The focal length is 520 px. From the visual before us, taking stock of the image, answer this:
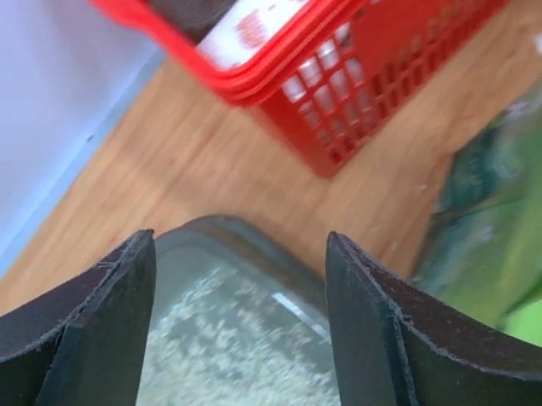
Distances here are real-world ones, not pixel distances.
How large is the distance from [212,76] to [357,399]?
20.5 cm

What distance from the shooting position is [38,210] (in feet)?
1.97

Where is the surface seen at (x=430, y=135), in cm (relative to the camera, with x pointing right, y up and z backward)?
(14.5, 6.2, -48.5)

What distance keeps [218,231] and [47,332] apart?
34.3cm

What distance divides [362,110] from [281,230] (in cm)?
13.9

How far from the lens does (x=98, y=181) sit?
58.3 cm

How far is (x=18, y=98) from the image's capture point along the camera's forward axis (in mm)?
529

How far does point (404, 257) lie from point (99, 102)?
0.40 meters

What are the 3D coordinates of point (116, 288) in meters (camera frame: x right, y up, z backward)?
(-0.030, -0.016, -0.100)

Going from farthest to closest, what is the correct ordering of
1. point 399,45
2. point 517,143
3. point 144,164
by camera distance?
1. point 144,164
2. point 399,45
3. point 517,143

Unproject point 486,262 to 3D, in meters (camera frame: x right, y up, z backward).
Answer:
(0.110, -0.030, -0.273)

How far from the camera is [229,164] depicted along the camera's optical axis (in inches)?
21.18

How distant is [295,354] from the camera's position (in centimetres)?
45.0

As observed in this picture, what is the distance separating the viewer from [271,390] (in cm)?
44.5

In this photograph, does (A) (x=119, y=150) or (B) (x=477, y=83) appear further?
(A) (x=119, y=150)

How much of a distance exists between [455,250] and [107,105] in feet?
1.51

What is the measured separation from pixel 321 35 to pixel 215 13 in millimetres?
201

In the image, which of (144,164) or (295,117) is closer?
(295,117)

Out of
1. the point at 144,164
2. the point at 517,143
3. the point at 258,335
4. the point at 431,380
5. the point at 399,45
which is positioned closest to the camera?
the point at 431,380

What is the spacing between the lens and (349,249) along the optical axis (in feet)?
0.44

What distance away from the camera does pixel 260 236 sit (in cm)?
42.2

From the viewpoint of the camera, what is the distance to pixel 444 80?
498mm

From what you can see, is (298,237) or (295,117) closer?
(295,117)
